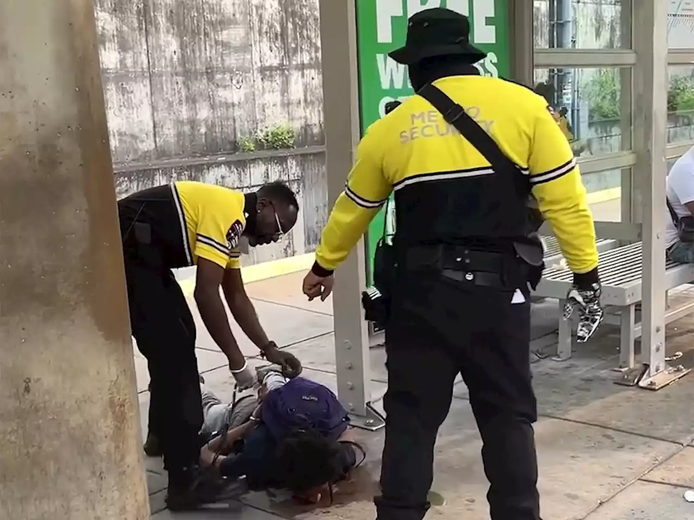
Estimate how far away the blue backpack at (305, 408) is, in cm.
397.1
